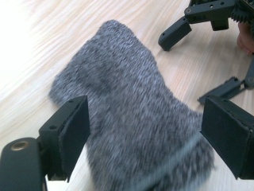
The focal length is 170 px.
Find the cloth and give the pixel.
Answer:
(135, 107)

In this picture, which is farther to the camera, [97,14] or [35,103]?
[97,14]

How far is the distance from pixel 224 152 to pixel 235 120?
17 mm

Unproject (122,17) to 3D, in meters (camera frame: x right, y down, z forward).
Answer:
(-0.006, -0.110, 0.244)

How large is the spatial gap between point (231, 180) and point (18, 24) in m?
0.283

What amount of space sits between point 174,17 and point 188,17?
0.076 metres

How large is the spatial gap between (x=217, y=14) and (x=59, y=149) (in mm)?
198

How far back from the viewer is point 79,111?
0.276ft

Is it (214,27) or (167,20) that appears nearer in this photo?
(214,27)

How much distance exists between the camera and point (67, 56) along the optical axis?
19.5 centimetres

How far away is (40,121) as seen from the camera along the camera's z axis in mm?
154

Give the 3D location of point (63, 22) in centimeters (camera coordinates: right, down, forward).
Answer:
(-8.3, -9.4, 22.3)

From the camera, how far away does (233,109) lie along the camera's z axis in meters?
0.073

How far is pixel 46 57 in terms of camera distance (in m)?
0.191

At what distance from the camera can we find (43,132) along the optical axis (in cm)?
6.3

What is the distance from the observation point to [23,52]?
191 millimetres

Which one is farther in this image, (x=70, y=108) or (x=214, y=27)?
(x=214, y=27)

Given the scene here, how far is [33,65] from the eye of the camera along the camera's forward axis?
0.183 m
